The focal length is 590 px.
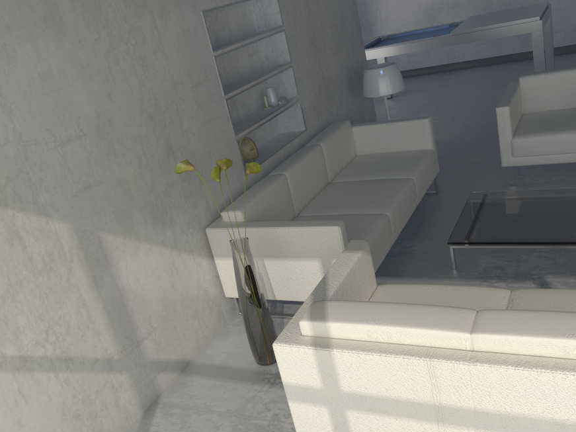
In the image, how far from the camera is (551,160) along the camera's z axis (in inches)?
160

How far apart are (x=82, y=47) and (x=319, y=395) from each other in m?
1.74

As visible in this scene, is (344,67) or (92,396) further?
(344,67)

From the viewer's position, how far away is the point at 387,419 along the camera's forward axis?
75.4 inches

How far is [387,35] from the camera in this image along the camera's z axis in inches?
297

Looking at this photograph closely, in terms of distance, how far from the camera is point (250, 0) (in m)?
3.71

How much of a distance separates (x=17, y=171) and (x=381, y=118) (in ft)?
17.7

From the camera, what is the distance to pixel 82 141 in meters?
2.50

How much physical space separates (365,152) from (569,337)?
308cm

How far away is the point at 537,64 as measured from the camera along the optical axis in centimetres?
598

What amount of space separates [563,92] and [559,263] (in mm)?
1787

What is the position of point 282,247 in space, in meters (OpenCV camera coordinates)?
(-0.03, 0.16, 3.01)

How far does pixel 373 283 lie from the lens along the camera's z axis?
2.63 metres

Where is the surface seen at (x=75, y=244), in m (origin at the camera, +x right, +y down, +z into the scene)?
(-0.89, 0.12, 2.45)

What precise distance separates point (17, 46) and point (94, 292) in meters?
1.05

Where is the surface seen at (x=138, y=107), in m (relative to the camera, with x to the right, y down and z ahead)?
(-0.72, -0.52, 2.81)

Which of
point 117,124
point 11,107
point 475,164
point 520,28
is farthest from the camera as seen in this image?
point 520,28

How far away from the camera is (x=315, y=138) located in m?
4.21

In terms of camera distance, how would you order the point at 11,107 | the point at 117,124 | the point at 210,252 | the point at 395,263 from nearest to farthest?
1. the point at 11,107
2. the point at 117,124
3. the point at 210,252
4. the point at 395,263

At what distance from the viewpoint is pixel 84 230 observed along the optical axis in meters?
2.50

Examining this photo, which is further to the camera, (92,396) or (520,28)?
(520,28)

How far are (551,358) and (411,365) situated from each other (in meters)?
0.39
